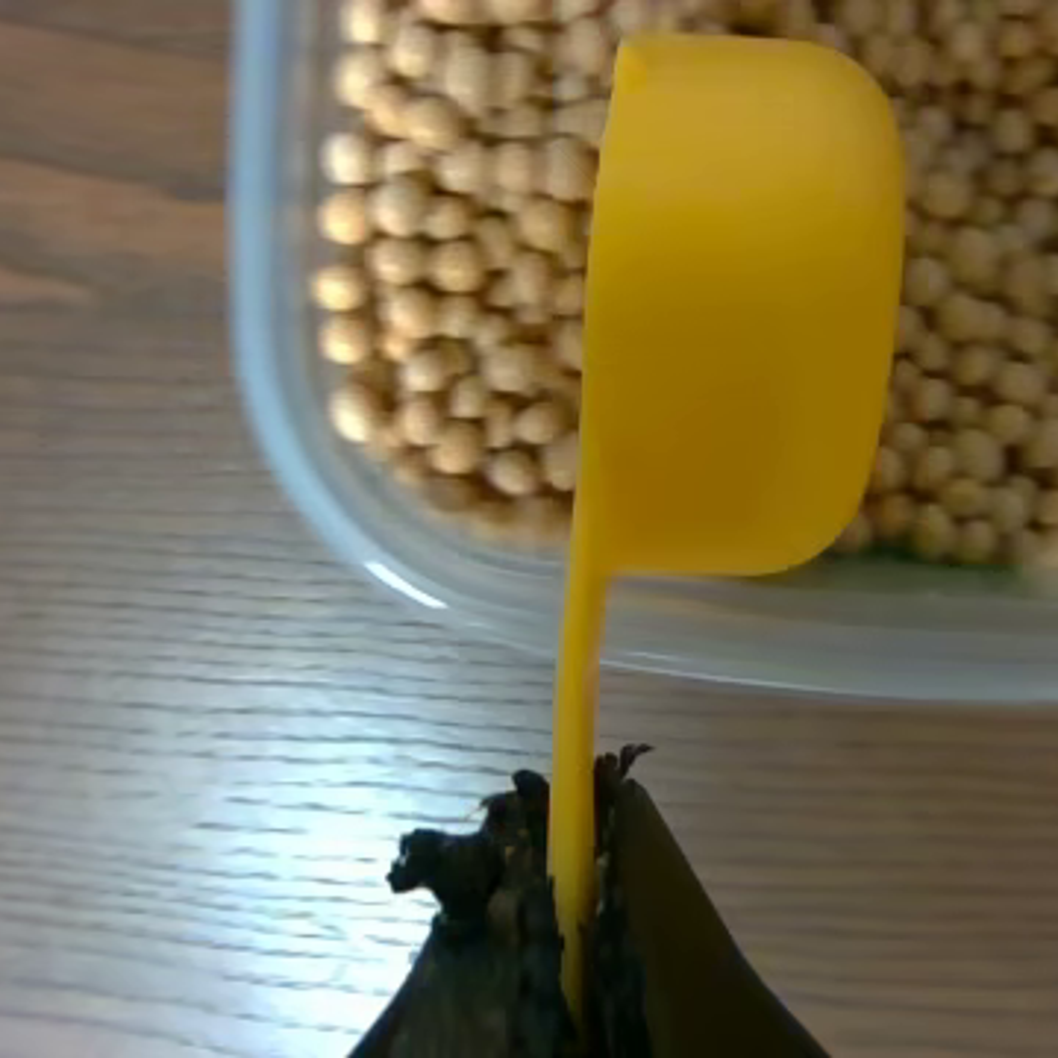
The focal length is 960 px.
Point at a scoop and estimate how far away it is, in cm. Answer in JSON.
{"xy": [750, 166], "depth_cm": 9.0}
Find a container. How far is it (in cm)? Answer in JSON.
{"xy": [877, 630], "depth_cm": 12.1}
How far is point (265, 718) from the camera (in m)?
0.199
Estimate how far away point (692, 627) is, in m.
0.121
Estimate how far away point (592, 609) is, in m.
0.090
